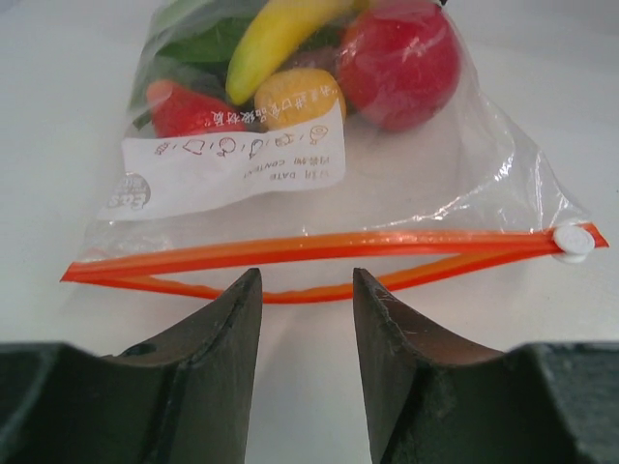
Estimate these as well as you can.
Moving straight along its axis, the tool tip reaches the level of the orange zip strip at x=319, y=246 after 1.5 centimeters.
